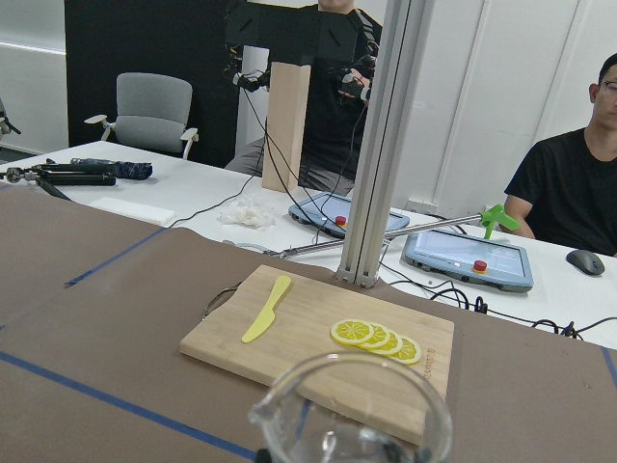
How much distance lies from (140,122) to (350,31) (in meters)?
1.772

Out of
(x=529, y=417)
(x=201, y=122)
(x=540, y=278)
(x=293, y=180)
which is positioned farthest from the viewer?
(x=201, y=122)

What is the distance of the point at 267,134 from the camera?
1.394 meters

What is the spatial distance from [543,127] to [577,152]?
84.7 centimetres

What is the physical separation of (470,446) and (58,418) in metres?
0.446

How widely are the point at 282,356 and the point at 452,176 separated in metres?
2.190

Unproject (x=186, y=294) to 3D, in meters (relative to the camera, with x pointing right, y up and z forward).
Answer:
(-0.191, -0.100, 0.691)

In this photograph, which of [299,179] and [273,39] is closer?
[273,39]

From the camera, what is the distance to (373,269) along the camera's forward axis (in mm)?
742

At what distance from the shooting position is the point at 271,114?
1.372m

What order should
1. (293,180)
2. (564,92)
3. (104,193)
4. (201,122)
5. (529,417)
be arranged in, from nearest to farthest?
(529,417)
(104,193)
(293,180)
(564,92)
(201,122)

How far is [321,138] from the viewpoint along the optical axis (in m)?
1.663

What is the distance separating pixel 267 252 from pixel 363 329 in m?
0.458

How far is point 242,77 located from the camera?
1.451m

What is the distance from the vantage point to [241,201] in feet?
4.153

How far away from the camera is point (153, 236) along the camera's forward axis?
84.6 cm

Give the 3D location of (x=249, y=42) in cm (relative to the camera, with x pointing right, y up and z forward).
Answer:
(-17.8, 55.0, 131.2)

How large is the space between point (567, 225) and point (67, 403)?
161.6 centimetres

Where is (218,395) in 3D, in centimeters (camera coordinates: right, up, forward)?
(-10.6, -19.3, 51.8)

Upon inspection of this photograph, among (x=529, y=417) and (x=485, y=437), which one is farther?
(x=529, y=417)

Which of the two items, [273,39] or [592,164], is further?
[592,164]

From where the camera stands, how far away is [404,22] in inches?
23.53

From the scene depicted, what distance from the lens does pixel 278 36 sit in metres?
1.276
